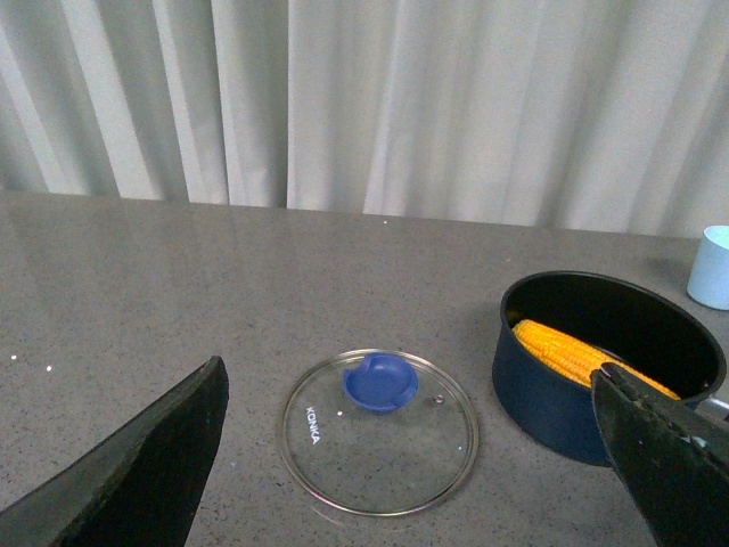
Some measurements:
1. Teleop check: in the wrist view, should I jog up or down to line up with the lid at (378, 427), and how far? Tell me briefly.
Around 23.1 centimetres down, I think.
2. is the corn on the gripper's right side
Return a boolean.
true
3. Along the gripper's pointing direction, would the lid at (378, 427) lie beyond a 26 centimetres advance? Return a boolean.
false
